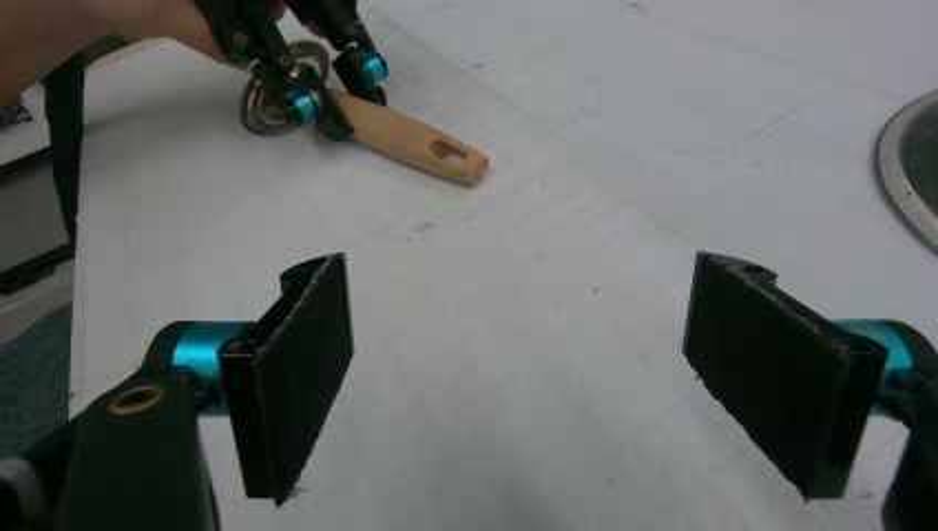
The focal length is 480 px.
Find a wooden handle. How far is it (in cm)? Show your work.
Location: (392, 133)
Endpoints: (397, 157), (413, 118)
Span in pixels = √((413 - 397)² + (157 - 118)²) = 42 px
Actual span ≈ 2.2 cm
Distance from the camera = focal length · actual span / span in pixels = 480 · 2.2 / 42 = 25.1 cm
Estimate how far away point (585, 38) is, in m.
0.31
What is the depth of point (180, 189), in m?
0.29
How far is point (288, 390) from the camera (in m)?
0.07
